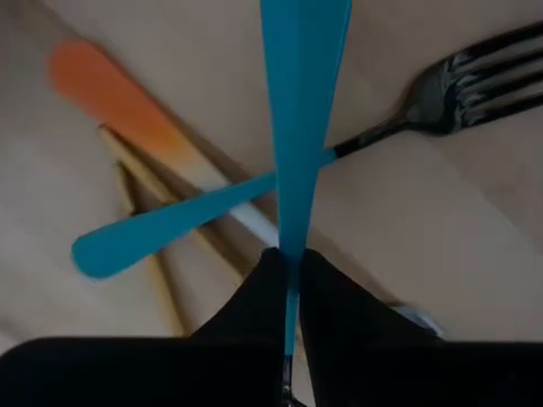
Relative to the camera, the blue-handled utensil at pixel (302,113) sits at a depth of 8.8 cm.
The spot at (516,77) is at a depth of 10.1 cm.
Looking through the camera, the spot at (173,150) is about 11.7 cm away.
